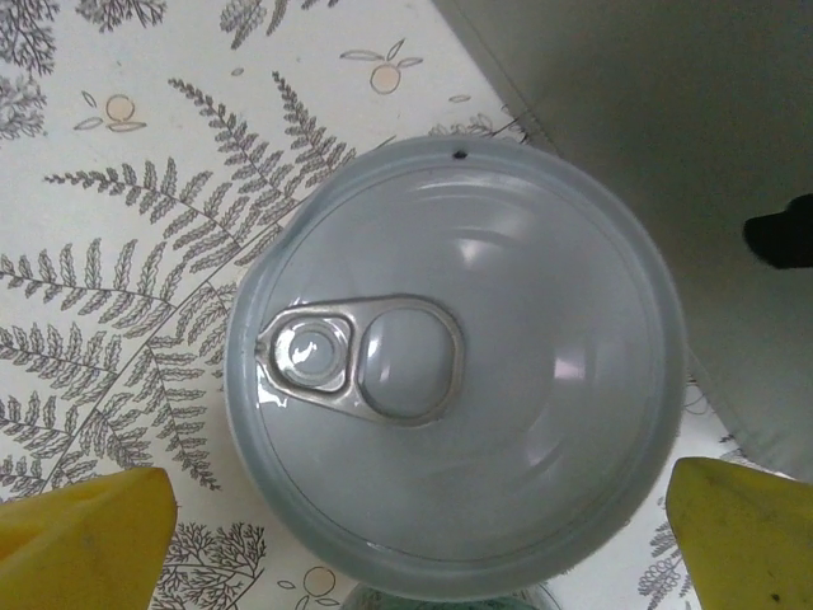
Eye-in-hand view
How far must the fingertips go to be at the silvery pull-tab lid near 369,359? Reply in plain English.
Close to 0.032 m.

